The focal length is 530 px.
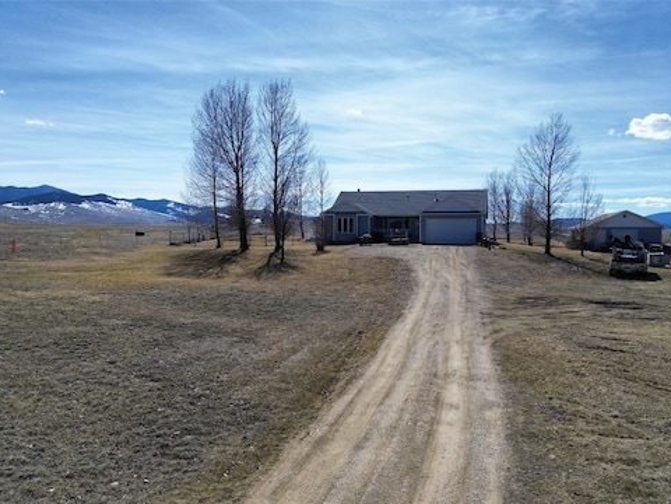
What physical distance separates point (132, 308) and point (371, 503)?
45.4 feet

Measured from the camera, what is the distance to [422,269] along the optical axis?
31.1 m

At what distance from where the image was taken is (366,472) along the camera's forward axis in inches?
281

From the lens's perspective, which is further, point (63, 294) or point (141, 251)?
point (141, 251)

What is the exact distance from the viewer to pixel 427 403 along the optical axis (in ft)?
32.2

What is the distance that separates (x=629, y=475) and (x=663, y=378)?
5.52 m

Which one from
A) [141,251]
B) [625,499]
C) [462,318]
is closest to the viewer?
[625,499]

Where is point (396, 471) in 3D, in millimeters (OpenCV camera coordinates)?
(838, 2993, 7155)

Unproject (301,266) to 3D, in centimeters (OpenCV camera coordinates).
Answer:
(-214, 94, 3400)

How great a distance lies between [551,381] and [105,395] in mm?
8896

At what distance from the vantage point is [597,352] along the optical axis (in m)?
13.6

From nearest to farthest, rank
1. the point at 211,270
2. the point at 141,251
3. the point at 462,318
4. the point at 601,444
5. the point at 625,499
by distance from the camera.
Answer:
the point at 625,499
the point at 601,444
the point at 462,318
the point at 211,270
the point at 141,251

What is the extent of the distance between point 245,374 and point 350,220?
42848mm

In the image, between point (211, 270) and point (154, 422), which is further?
point (211, 270)

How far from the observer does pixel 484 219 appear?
51.0m

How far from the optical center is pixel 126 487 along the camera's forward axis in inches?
269

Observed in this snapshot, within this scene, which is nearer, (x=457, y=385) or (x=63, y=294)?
(x=457, y=385)

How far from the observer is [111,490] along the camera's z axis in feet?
22.1

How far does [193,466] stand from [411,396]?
14.7 feet

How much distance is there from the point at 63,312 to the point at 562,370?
1412 cm

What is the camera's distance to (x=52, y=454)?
25.0 feet

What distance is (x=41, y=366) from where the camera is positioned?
1133 centimetres

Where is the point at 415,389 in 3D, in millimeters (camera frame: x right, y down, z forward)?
(1659, 2829, 10713)
